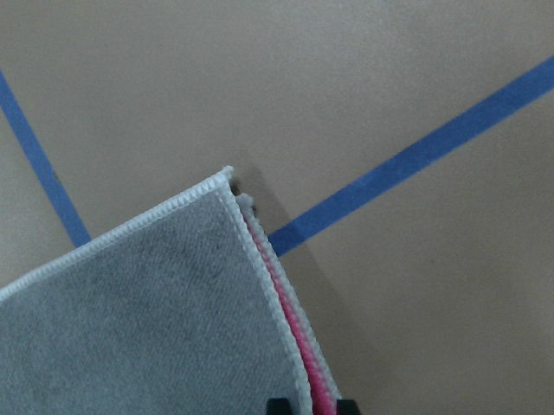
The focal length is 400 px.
Query: How long would a straight line from the spot at x=170, y=395 to the spot at x=352, y=21 be? [metres]
Result: Roughly 0.183 m.
Query: depth of the spot at x=79, y=64
[metres]
Result: Roughly 0.211 m.
Query: Estimate how far from the lens the spot at x=417, y=347 is. [metres]
Result: Roughly 0.166 m.
Query: Estimate the distance between the camera and the spot at x=352, y=21. [metres]
Result: Roughly 0.171 m.
Query: i need the depth for the spot at x=296, y=64
[metres]
Result: Roughly 0.178 m.
